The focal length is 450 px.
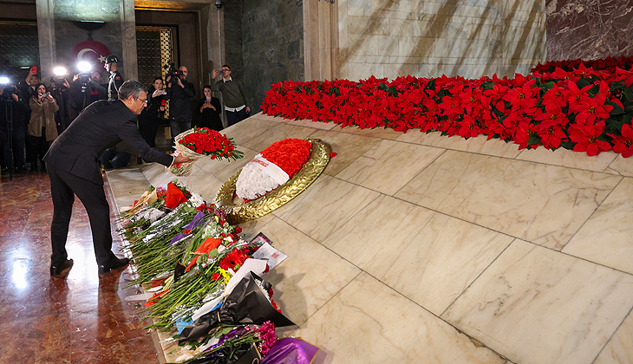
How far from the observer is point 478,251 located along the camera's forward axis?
2514mm

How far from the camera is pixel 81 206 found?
5.98 m

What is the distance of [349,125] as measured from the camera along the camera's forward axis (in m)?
5.38

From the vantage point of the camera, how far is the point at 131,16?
10562 mm

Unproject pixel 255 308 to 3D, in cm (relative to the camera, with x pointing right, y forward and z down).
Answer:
(-32, 234, 65)

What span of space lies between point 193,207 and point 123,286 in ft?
2.85

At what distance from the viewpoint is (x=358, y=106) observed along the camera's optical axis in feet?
17.1

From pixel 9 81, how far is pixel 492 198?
957 centimetres

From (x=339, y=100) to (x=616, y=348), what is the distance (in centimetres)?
425

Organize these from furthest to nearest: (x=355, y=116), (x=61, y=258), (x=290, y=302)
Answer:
(x=355, y=116) → (x=61, y=258) → (x=290, y=302)

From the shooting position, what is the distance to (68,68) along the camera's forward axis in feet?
33.2

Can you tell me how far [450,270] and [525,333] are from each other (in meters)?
0.56

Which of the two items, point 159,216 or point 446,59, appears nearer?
point 159,216

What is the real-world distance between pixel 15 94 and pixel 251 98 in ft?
18.2

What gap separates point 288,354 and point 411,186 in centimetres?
172

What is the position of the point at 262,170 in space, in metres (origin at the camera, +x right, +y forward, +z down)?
(-0.50, 4.21, -0.11)

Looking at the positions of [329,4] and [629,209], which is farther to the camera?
[329,4]

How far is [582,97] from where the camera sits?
2799 mm

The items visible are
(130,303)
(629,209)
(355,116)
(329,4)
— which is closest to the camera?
(629,209)

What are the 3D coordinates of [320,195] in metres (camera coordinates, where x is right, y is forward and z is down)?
(0.03, 3.93, 0.12)

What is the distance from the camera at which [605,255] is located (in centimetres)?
215

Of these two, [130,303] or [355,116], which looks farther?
[355,116]

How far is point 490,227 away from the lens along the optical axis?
2639 mm
